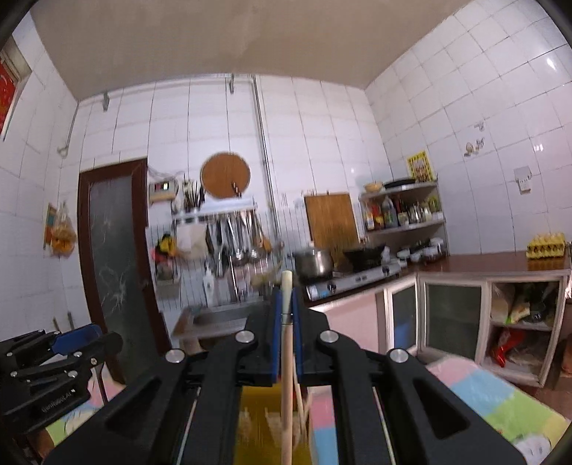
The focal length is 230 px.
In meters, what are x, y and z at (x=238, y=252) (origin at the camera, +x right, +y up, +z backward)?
(-0.313, -0.130, -1.474)

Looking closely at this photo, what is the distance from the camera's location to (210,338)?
1.008 metres

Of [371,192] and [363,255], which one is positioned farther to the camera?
[371,192]

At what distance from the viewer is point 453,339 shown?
105.8 centimetres

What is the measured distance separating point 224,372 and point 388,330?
4.854ft

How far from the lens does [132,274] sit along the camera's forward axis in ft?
4.376

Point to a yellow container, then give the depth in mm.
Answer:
(255,426), 228 mm

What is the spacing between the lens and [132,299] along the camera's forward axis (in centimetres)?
131.3

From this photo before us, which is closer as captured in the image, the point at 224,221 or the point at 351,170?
the point at 224,221

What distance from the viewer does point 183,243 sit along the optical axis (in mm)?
1301

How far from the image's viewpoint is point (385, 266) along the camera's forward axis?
138.7 centimetres

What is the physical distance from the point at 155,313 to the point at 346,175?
1.919 metres

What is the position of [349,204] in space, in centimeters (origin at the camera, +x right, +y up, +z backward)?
(54.7, 24.4, -190.1)

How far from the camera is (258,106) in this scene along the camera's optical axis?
68.37 inches

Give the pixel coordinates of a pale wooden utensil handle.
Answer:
(286, 286)

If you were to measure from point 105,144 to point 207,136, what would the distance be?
0.900 metres

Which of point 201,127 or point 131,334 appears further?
point 201,127

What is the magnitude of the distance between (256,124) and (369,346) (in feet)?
6.143

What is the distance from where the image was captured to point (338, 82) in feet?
6.786
